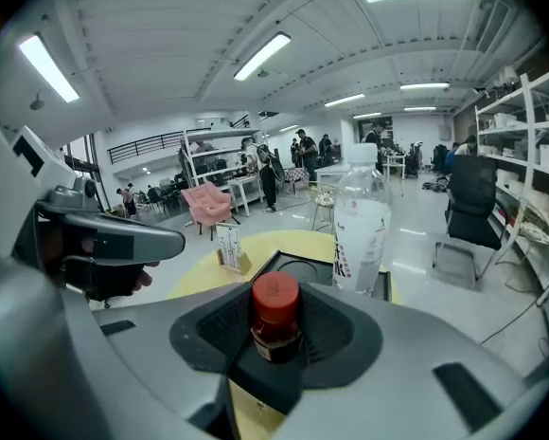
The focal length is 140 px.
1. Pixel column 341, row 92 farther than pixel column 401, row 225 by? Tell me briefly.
1.62 m farther.
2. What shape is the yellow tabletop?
Round
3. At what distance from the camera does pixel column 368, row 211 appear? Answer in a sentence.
The camera is 0.13 m from pixel column 368, row 211.
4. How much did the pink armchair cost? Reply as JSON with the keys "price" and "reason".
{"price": null, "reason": "The photo doesn't show what the armchair cost."}
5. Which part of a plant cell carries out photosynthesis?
Photosynthesis takes place in the chloroplasts.
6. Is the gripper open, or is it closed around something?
Closed around something
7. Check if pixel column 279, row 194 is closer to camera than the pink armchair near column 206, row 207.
no
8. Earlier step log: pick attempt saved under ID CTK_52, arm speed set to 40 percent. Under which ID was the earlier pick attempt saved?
The earlier pick attempt was saved under the ID CTK_52.
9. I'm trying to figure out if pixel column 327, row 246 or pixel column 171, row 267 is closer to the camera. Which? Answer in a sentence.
Pixel column 327, row 246 sits closer.
